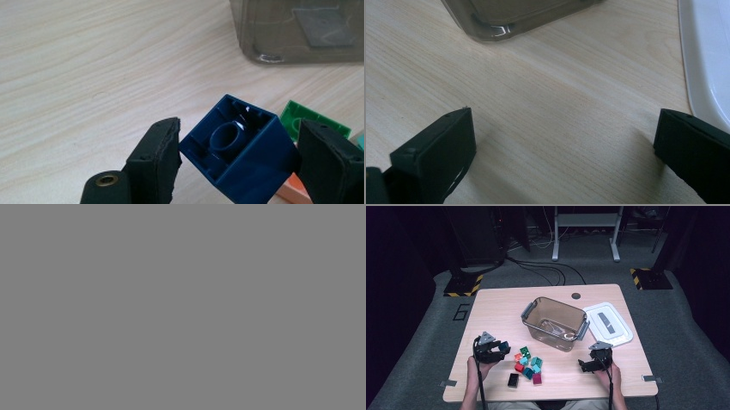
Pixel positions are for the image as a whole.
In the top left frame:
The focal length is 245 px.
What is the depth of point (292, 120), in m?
0.182
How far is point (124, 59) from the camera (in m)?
0.233
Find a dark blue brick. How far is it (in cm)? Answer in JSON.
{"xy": [240, 154], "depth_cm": 8.5}
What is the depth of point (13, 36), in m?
0.245
